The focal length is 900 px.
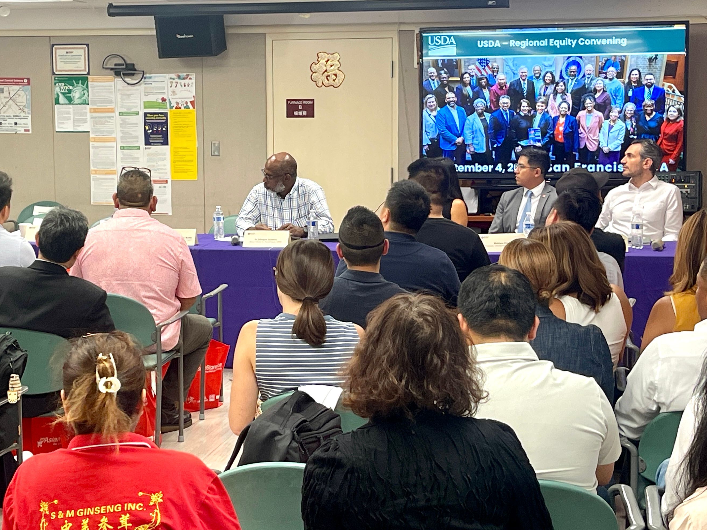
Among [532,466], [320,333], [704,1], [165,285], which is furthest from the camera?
[704,1]

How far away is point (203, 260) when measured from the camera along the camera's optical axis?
211 inches

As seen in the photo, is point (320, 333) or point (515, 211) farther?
point (515, 211)

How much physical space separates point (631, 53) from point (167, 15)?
12.3ft

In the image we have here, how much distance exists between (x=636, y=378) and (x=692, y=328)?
80cm

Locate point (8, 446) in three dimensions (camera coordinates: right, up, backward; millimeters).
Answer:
(-1223, -644, -3153)

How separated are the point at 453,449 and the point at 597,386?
660 mm

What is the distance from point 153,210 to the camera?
457cm

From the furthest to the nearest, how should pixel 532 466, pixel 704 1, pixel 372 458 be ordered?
1. pixel 704 1
2. pixel 532 466
3. pixel 372 458

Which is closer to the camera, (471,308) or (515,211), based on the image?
(471,308)

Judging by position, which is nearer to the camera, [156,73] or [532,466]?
[532,466]

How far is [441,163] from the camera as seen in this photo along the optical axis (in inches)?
204

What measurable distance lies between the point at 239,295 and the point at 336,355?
275 centimetres

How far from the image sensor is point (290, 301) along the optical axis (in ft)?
9.34

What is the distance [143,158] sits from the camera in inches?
322

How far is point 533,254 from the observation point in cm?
313

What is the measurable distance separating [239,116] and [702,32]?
3891mm

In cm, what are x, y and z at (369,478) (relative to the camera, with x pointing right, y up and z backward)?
(3, -37, -156)

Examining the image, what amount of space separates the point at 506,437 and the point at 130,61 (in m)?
7.16

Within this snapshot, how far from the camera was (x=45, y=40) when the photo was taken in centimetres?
813

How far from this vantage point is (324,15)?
25.4 feet

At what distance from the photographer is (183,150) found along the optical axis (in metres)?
8.11

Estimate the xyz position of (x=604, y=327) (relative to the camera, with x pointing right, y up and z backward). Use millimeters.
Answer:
(903, -225, -3273)
